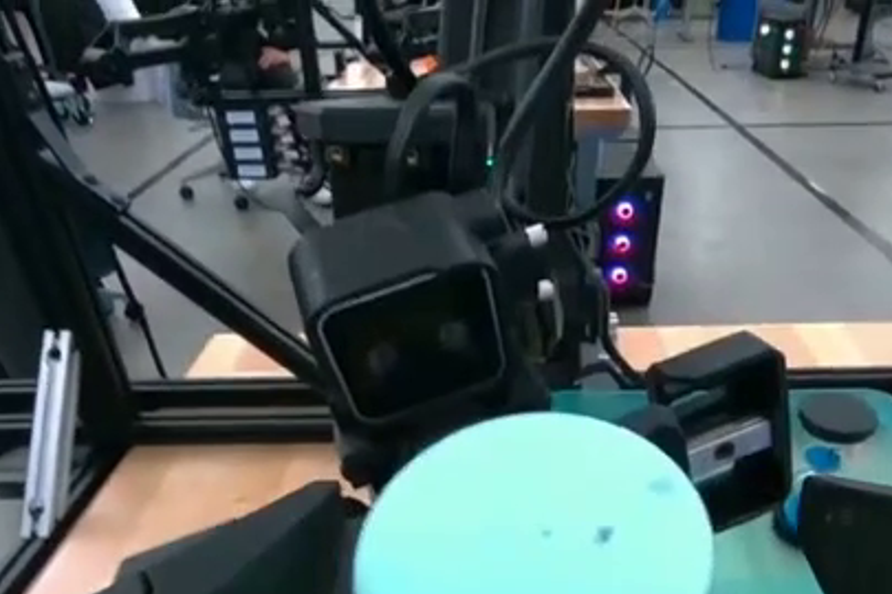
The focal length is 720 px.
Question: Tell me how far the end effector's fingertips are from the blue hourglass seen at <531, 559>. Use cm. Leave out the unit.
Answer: 2.6

